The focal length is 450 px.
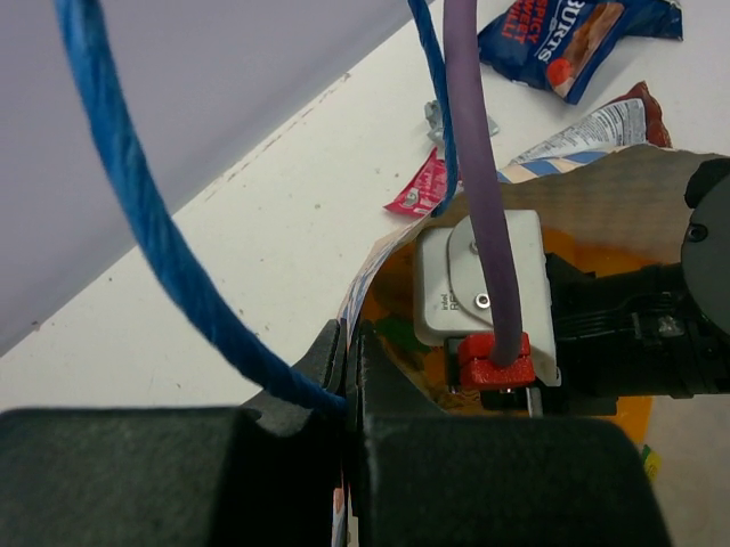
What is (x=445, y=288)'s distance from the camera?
15.4 centimetres

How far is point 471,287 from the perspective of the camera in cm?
15.2

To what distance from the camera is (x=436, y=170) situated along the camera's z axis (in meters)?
0.52

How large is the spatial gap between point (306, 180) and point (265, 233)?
9.2 cm

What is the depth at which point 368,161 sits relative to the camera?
1.935 feet

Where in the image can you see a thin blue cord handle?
(127, 187)

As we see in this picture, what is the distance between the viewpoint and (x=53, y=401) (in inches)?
21.07

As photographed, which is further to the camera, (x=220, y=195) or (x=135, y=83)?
(x=220, y=195)

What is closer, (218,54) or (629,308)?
(629,308)

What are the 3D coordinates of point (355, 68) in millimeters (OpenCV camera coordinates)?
(-26, -318, 676)

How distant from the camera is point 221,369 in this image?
0.50 metres

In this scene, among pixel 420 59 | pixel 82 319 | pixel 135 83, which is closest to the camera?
pixel 135 83

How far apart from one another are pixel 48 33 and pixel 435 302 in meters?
0.53

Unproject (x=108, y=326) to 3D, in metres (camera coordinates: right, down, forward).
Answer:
(-0.337, 0.063, 0.564)

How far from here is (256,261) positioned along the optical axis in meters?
0.56

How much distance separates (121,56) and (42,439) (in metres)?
0.59

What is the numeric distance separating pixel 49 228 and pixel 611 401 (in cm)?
64.4

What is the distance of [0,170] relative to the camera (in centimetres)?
49.0
